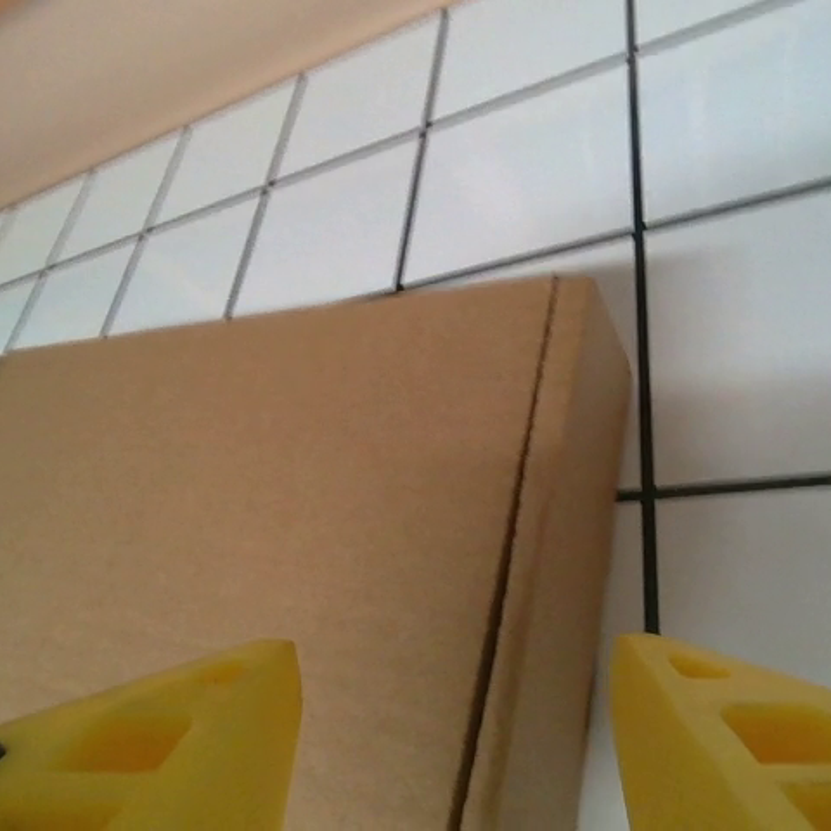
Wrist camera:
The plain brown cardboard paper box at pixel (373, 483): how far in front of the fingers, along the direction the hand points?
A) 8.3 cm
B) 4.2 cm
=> A
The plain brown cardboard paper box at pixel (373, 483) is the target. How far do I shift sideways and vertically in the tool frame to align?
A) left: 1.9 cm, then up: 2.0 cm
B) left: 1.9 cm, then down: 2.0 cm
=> B
